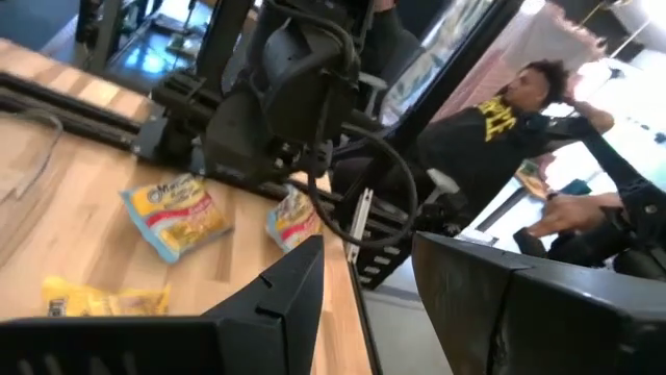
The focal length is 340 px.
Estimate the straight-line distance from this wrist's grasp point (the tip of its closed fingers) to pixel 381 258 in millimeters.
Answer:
788

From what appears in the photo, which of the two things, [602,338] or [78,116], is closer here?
[602,338]

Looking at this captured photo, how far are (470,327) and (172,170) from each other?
62.5 cm

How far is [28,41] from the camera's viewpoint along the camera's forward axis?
1.816m

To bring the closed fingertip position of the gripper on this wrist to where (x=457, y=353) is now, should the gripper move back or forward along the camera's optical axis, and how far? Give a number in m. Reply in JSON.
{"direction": "back", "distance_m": 0.035}

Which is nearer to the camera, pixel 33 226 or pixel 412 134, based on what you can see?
pixel 33 226

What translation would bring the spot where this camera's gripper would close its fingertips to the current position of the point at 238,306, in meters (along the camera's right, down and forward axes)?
(-0.028, 0.002, -0.049)

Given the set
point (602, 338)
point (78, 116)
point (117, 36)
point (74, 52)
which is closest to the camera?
point (602, 338)

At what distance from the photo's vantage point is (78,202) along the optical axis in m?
0.457

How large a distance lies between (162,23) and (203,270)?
8.079 feet

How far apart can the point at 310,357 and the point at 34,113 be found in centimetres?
65.2

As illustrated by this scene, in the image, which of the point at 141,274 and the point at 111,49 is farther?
the point at 111,49

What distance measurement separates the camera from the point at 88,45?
6.670 feet

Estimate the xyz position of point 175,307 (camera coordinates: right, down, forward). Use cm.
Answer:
(-20.5, 14.8, 42.6)

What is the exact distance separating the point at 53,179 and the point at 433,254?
1.838ft

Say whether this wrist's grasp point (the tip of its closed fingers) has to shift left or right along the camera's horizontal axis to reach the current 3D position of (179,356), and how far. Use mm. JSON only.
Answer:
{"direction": "left", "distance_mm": 27}

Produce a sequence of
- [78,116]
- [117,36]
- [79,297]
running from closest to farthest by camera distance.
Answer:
[79,297] < [78,116] < [117,36]

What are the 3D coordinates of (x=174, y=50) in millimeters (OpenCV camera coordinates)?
(-1047, -908, 2162)

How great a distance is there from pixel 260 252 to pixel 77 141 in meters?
0.341

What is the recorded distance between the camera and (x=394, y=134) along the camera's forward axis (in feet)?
2.135

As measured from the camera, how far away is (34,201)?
42.5cm

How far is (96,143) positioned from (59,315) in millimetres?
327

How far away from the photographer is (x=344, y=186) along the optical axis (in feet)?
2.682

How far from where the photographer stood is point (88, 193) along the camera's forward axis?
477 mm

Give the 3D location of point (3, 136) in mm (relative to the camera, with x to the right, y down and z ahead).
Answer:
(-466, -76, 467)

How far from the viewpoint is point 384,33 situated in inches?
86.76

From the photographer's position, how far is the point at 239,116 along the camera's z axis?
0.968 ft
